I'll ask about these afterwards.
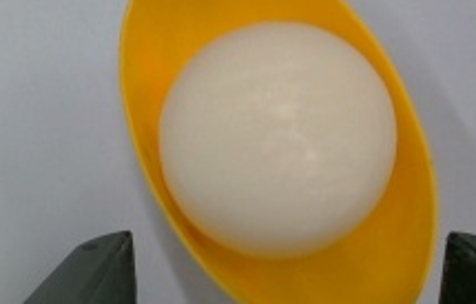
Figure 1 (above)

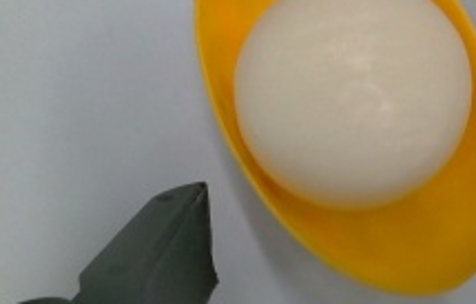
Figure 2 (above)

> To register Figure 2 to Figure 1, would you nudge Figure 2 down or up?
down
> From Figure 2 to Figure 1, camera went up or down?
up
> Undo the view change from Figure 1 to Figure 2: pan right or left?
right
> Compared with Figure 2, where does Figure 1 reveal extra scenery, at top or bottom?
top
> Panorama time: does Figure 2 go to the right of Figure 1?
no
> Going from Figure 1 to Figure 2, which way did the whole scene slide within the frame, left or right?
right
